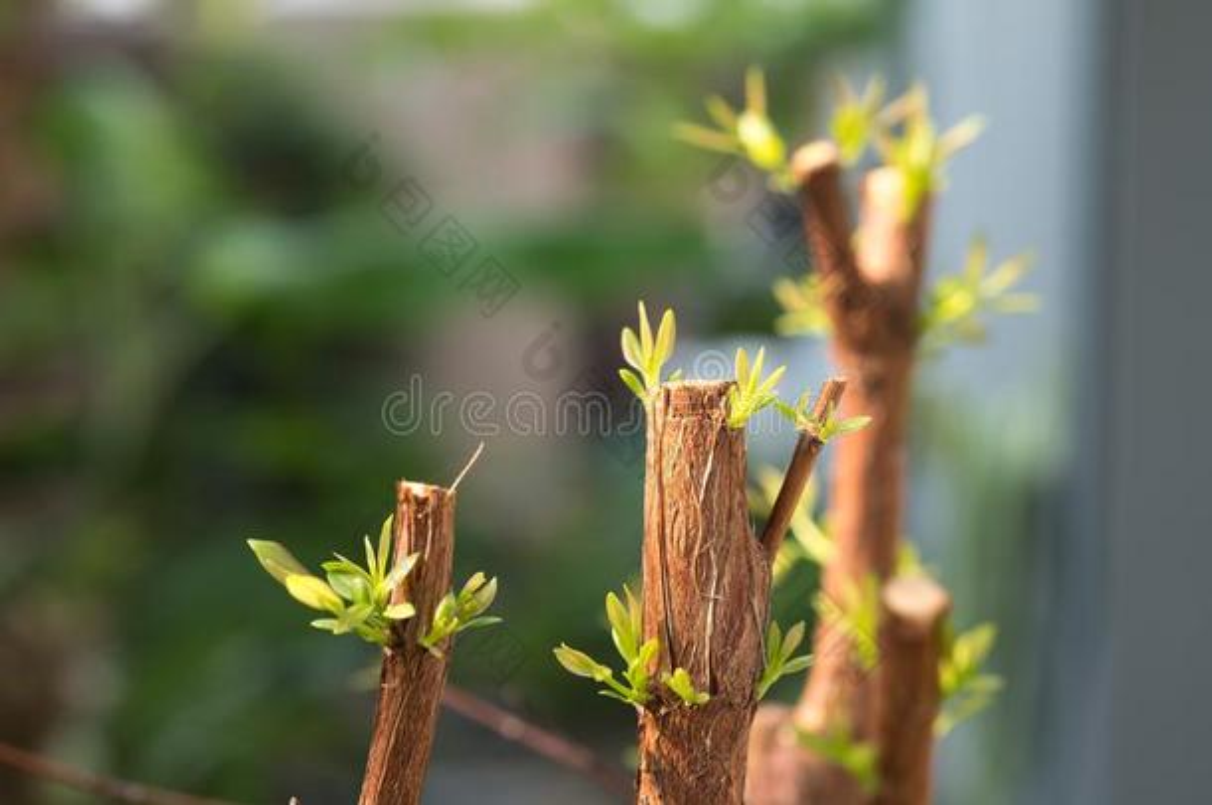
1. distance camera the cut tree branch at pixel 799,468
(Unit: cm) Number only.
50.3
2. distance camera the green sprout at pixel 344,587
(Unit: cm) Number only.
48.3
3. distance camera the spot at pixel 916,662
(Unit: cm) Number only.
62.0
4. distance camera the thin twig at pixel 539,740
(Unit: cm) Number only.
65.2
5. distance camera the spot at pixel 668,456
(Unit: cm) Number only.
49.8
